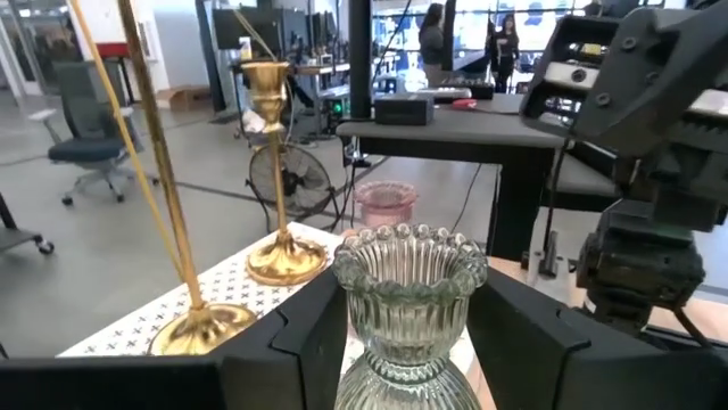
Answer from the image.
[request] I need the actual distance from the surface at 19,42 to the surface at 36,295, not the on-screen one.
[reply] 474.9 centimeters
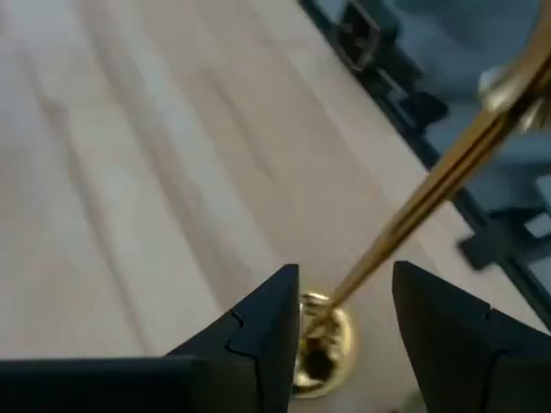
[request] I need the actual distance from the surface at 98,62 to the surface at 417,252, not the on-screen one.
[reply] 28.0 centimeters
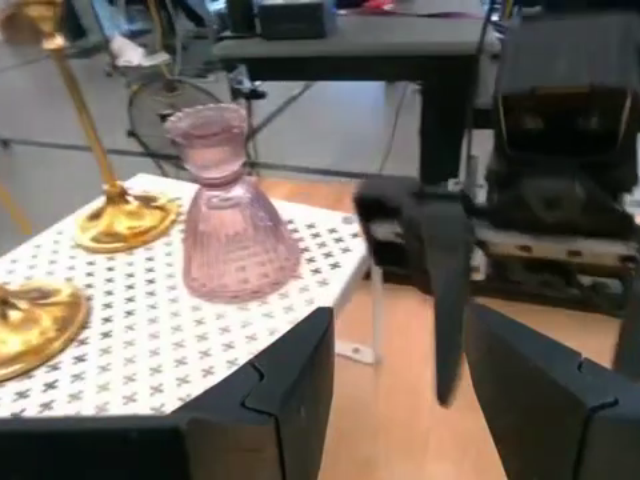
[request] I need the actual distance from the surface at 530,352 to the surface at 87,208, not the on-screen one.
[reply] 32.9 centimeters
